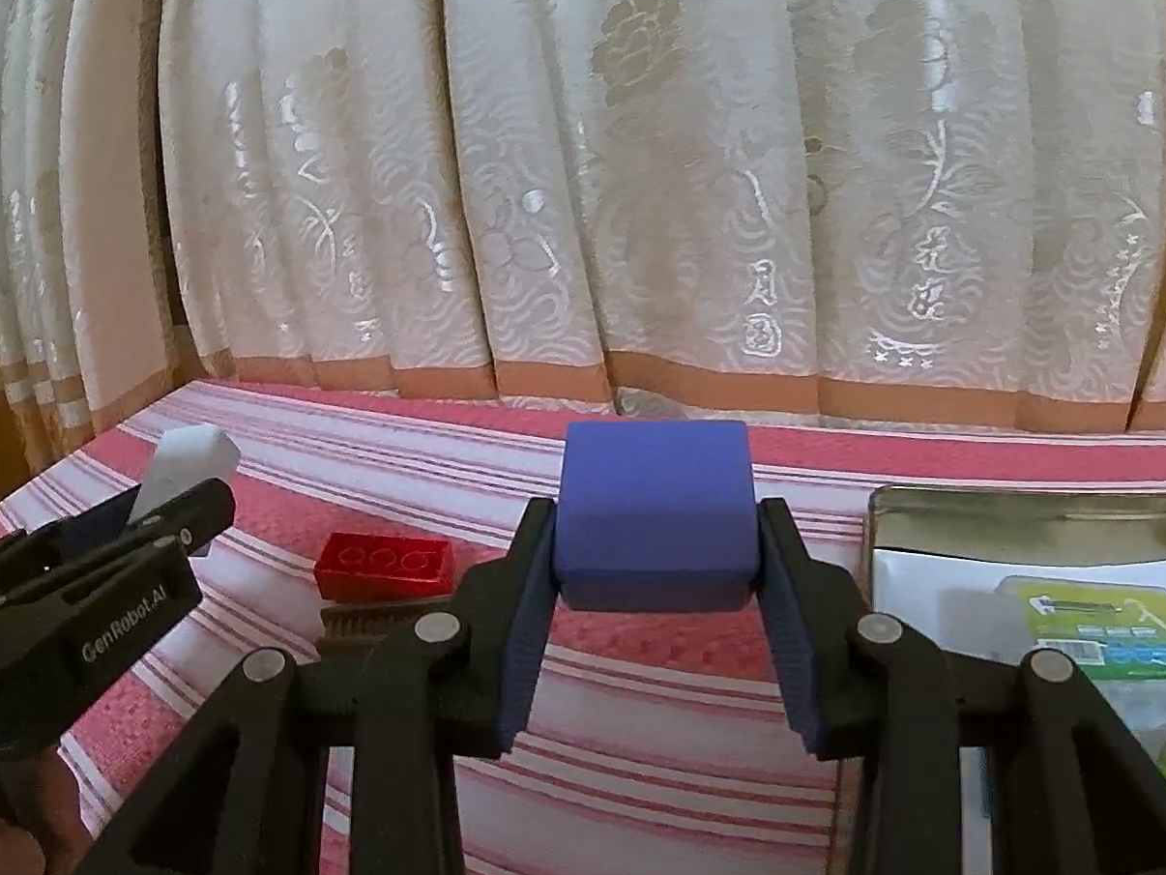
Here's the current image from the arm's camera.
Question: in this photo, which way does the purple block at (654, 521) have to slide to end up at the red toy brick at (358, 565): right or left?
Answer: Left.

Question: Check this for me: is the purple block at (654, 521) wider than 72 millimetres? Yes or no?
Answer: No.

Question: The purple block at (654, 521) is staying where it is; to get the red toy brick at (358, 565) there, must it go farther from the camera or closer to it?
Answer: Closer.

